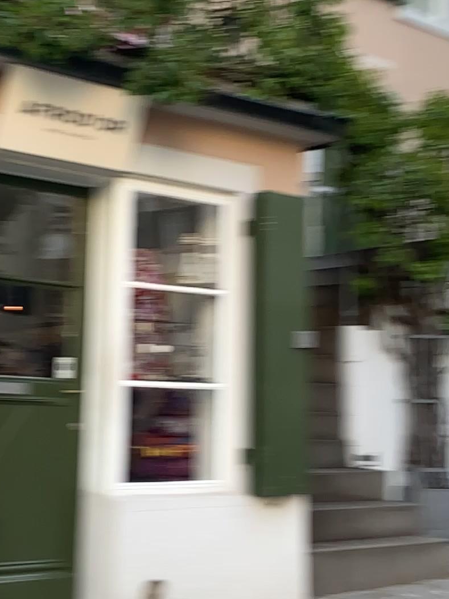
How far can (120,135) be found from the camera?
4.61 meters

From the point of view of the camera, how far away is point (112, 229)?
4.71m

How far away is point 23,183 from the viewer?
4733mm

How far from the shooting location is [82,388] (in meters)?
4.71

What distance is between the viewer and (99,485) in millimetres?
4539

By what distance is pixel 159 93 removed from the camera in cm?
448

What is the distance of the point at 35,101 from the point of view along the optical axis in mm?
4317
